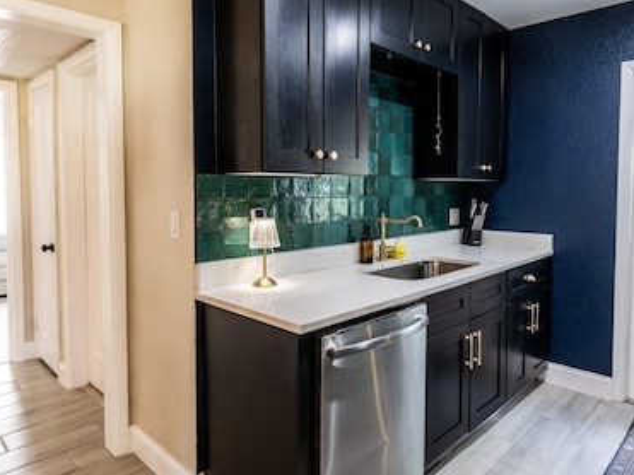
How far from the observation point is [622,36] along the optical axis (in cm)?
265

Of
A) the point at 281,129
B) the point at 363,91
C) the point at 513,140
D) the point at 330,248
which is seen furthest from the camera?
the point at 513,140

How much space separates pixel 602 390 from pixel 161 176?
297 centimetres

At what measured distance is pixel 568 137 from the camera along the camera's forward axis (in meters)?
2.93

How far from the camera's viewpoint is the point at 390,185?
2973 mm

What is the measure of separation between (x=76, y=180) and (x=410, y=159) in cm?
225

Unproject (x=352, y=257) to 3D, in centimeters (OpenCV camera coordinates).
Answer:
(23, 11, 272)

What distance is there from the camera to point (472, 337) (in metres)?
2.29

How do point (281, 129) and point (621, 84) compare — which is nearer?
point (281, 129)

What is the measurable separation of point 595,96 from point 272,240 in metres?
2.36

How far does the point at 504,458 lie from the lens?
7.53 ft

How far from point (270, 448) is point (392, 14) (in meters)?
2.06

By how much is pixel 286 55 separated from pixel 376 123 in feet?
3.79

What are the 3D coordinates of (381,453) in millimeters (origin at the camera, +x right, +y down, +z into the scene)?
(260, 832, 1796)

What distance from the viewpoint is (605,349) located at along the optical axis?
286 cm

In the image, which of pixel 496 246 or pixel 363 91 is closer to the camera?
pixel 363 91

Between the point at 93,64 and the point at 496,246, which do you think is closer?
the point at 93,64

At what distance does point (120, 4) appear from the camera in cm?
223

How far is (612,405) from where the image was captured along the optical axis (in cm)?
279

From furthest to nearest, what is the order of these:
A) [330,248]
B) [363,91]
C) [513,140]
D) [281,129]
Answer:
[513,140] > [330,248] > [363,91] > [281,129]

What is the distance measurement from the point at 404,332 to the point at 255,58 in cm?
123

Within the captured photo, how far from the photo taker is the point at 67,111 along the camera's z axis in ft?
10.2

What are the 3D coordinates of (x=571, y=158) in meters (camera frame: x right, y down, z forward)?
(1.74, -0.54, 2.93)
